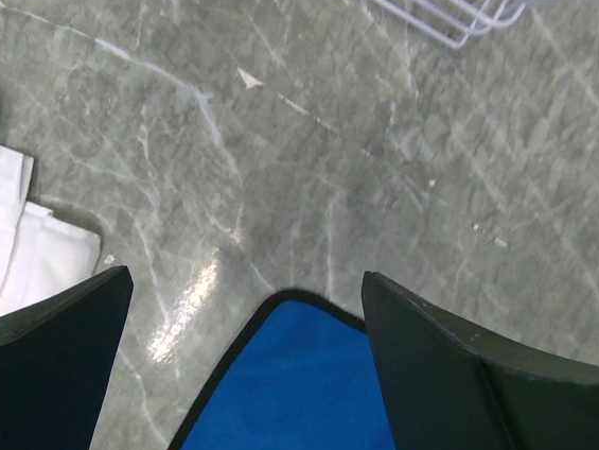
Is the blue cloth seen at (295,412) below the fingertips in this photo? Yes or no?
Yes.
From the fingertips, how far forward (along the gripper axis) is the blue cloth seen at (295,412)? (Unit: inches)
0.5 in.
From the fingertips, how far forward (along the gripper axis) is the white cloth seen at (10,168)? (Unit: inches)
6.0 in.
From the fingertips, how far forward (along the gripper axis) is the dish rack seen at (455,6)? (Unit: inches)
10.1 in.
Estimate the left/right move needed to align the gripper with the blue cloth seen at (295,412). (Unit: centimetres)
3.1 cm right.
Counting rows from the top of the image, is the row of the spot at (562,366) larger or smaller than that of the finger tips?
Larger.
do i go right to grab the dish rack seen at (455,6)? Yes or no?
Yes.
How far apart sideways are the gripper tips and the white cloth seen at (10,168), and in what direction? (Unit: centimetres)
18.8 cm left.
